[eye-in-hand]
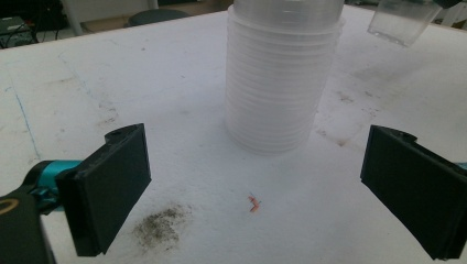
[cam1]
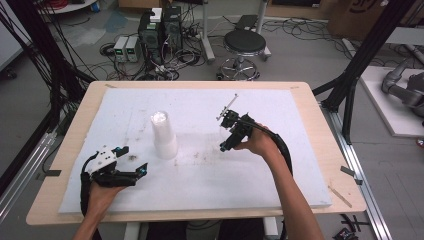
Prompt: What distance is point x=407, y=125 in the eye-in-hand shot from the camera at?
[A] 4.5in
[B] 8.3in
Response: [B] 8.3in

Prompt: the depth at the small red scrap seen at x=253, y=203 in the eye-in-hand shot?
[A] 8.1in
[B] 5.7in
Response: [B] 5.7in

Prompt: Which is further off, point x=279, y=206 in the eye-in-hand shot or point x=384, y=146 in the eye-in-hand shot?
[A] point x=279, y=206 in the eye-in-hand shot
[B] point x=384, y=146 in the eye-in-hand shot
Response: [A] point x=279, y=206 in the eye-in-hand shot

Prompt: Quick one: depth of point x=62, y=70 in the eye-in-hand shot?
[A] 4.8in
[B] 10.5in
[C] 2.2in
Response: [B] 10.5in

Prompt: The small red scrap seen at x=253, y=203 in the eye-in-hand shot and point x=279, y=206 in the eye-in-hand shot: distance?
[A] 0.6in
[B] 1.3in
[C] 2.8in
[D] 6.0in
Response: [A] 0.6in

